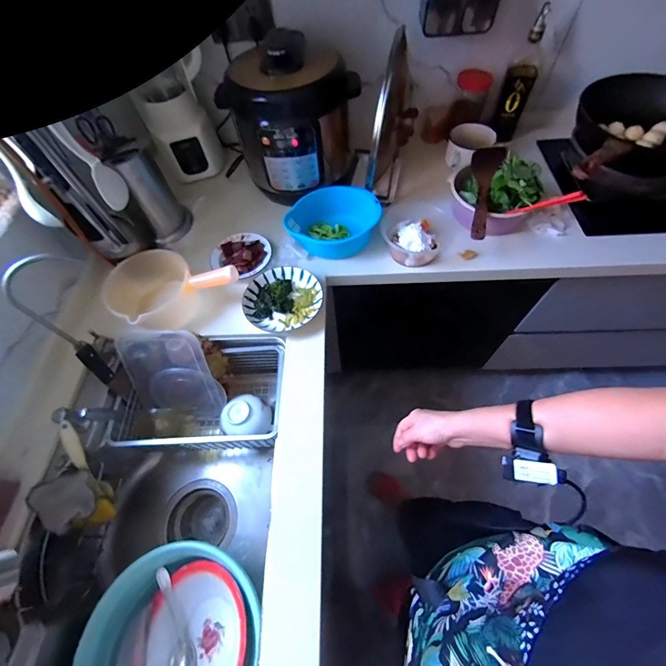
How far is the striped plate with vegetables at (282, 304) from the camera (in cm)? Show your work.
Opposite edges: (241, 299), (323, 299)
Physical size: about 18.9 cm
Size in the image = 323 - 241 = 82 px
Focal length: about 320 px
Depth = focal length * physical size / size in the image = 320 * 18.9 / 82 = 73.8 cm
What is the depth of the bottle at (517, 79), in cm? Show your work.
Opposite edges: (551, 3), (496, 133)
Physical size: about 40.3 cm
Size in the image = sqrt((551 - 496)^2 + (133 - 3)^2) = 141 px
Depth = focal length * physical size / size in the image = 320 * 40.3 / 141 = 91.5 cm
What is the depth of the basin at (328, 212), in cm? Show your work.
Opposite edges: (283, 219), (381, 218)
Physical size: about 24.9 cm
Size in the image = sqrt((381 - 283)^2 + (219 - 218)^2) = 98 px
Depth = focal length * physical size / size in the image = 320 * 24.9 / 98 = 81.3 cm
